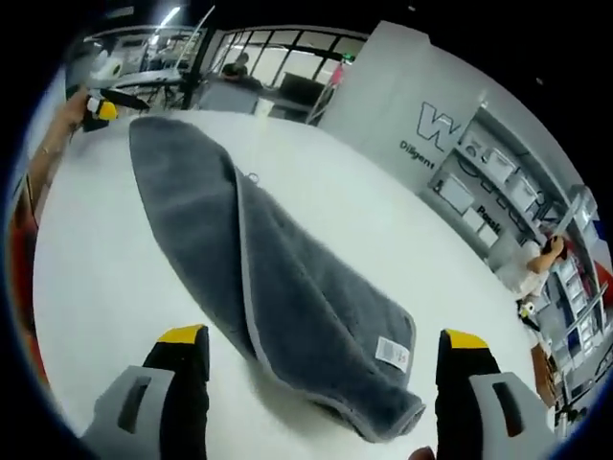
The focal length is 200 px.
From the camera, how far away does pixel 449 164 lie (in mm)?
1999

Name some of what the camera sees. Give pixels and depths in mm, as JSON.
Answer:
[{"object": "white label", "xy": [390, 352], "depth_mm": 192}, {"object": "towel", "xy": [287, 278], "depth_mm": 192}]

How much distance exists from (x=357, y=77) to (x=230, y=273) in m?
3.05

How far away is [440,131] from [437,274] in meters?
2.45

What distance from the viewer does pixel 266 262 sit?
196mm

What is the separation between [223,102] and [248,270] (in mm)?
2799

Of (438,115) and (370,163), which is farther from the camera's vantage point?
(438,115)

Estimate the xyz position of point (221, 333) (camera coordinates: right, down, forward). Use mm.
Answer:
(-79, 80, 143)

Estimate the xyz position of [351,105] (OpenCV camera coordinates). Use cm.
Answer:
(48.7, -184.3, 235.4)

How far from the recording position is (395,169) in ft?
8.02

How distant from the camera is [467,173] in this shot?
1899mm

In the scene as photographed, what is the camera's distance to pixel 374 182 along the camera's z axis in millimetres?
677

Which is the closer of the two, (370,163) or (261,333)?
(261,333)

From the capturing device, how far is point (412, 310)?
0.890 ft

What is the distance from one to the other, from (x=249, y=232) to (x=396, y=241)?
1.026ft

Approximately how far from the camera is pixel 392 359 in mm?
186

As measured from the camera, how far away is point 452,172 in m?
2.02
